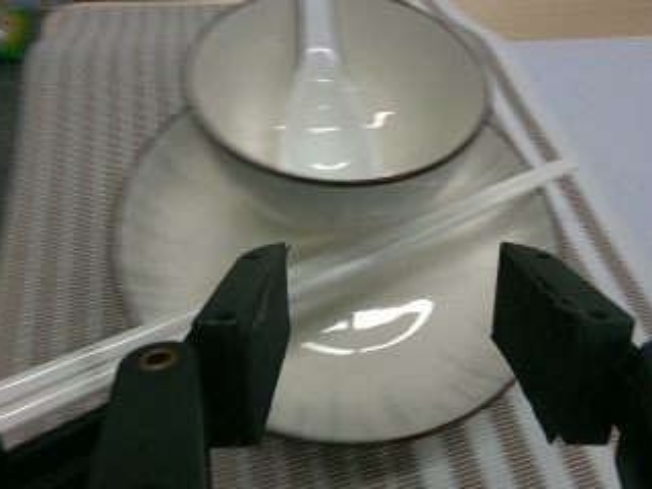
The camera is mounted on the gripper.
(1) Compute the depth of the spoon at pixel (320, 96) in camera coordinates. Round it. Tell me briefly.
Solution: Seen from the camera, the spoon at pixel (320, 96) lies at a depth of 20 centimetres.
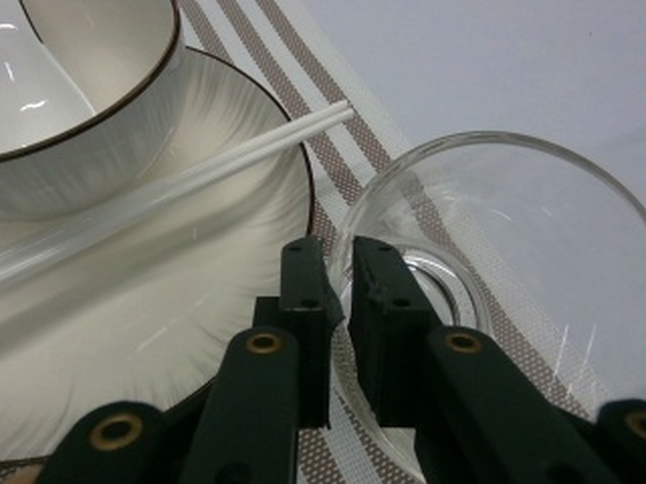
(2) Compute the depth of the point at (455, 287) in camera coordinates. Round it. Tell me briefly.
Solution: Seen from the camera, the point at (455, 287) lies at a depth of 19 centimetres.
